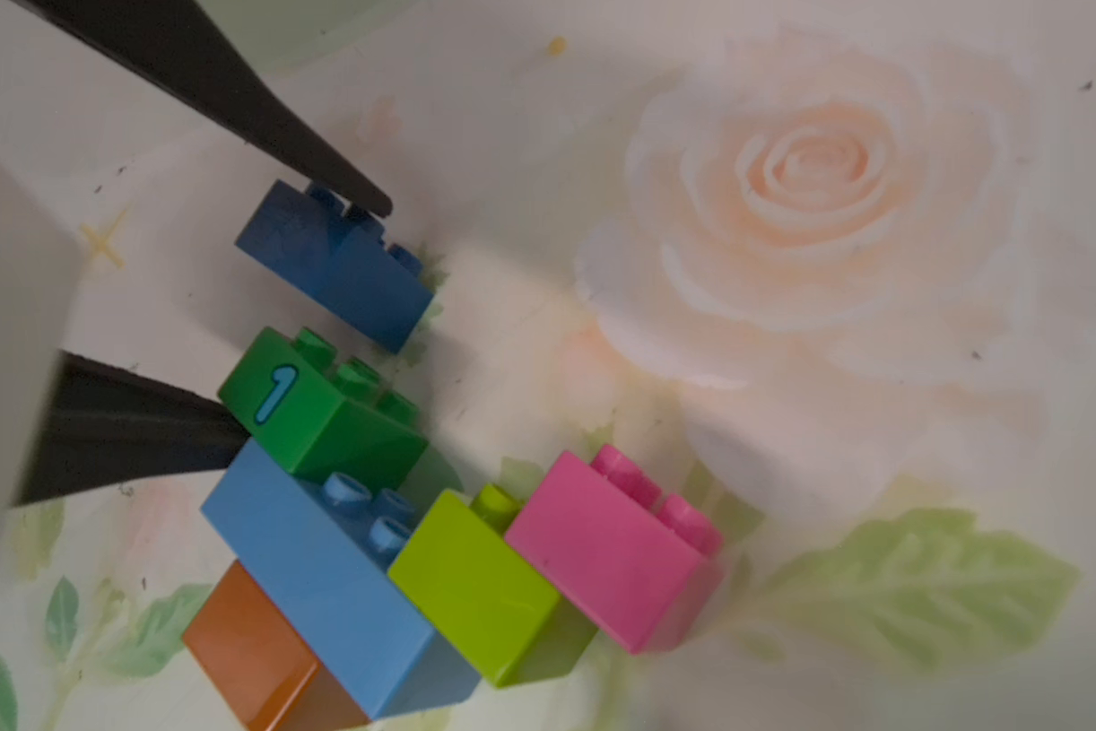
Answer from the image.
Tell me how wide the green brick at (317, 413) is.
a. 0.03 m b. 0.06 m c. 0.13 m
a. 0.03 m
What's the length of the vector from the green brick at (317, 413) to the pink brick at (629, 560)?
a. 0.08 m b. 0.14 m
a. 0.08 m
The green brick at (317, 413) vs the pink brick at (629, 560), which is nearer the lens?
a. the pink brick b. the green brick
a. the pink brick
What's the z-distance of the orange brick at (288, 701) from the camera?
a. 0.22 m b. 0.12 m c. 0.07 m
b. 0.12 m
